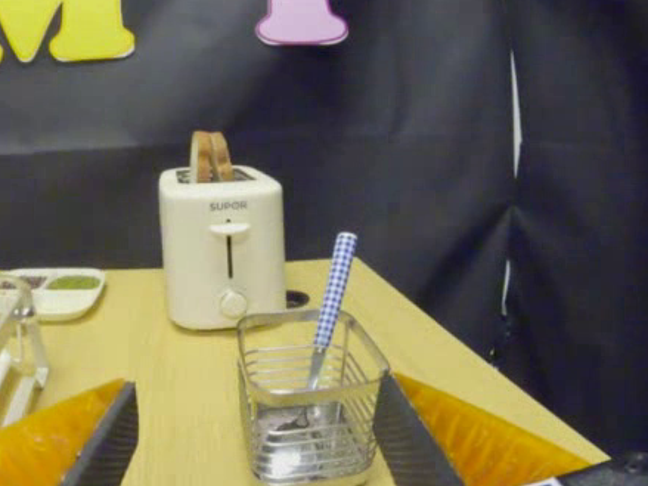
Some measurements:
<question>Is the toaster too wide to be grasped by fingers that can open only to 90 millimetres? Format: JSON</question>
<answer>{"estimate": true}</answer>
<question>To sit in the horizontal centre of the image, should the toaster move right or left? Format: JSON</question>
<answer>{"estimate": "right"}</answer>
